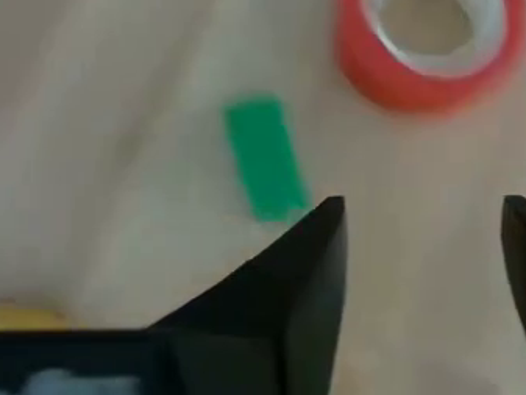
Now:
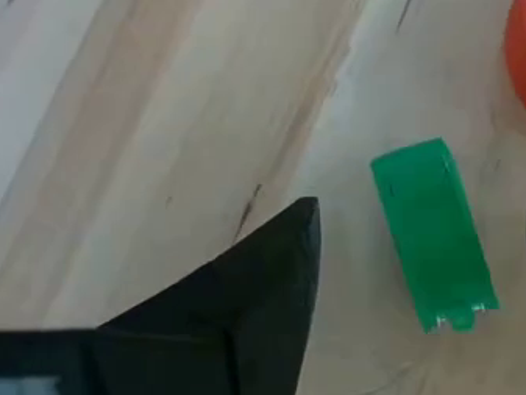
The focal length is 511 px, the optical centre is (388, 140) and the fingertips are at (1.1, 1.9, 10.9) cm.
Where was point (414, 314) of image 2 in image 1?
[248, 204]
